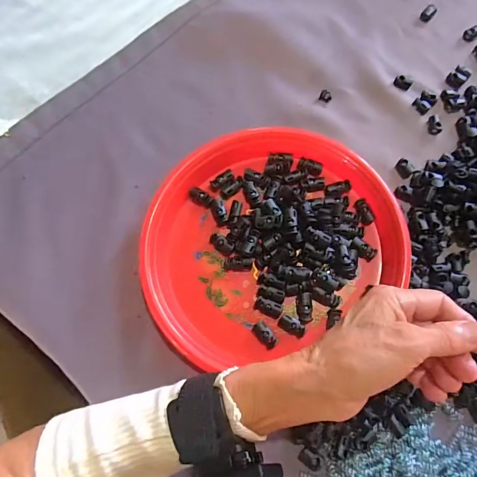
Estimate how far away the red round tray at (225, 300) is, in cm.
38.1
